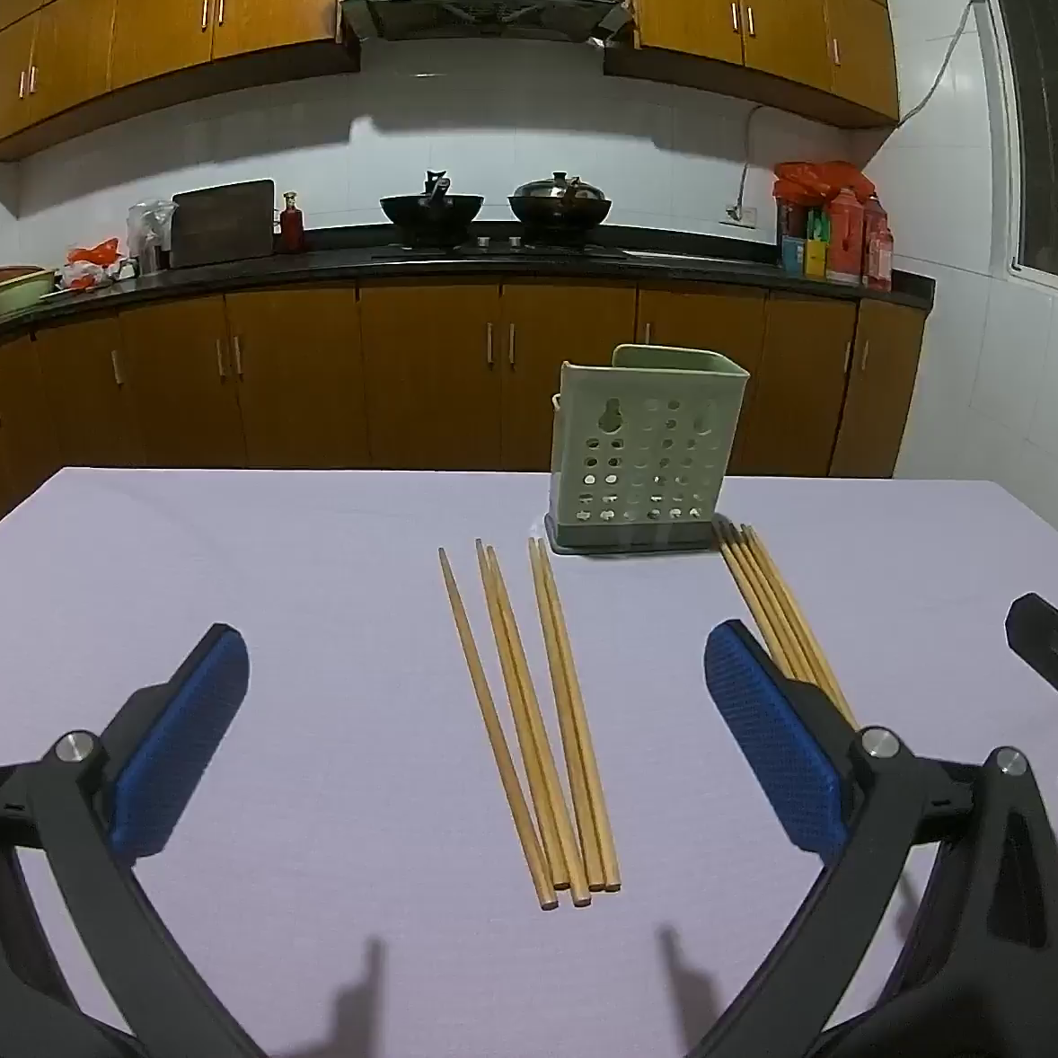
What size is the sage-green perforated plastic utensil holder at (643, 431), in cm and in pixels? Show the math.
Actual size ≈ 15.7 cm
Edges: (641, 551), (653, 345)
Size in pixels = sqrt((653 - 641)^2 + (551 - 345)^2) = 206 px
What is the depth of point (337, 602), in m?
0.351
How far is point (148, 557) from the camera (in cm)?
38.4
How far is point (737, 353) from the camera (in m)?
1.490
